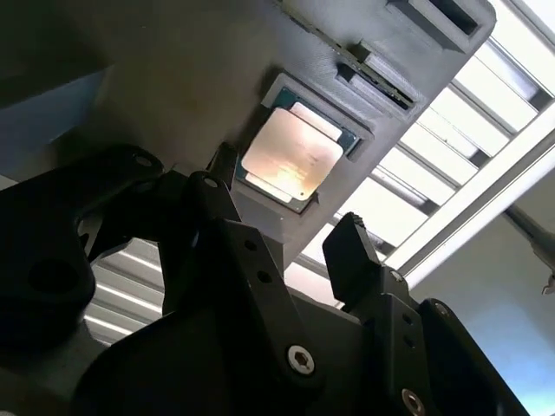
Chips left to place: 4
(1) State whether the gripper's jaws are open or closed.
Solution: The gripper's jaws are open, with a gap between them.
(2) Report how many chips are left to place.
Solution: 4 chips
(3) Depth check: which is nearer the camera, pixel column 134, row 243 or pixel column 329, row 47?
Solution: pixel column 329, row 47
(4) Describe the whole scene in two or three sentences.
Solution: A black robotic gripper reaches towards a grey fixture holding a square chip with a shiny metal lid. Bright, slatted metal bars run diagonally beside the fixture, and the corners of the view are darker or plain grey.
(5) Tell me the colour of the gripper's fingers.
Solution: The gripper's fingers are black.
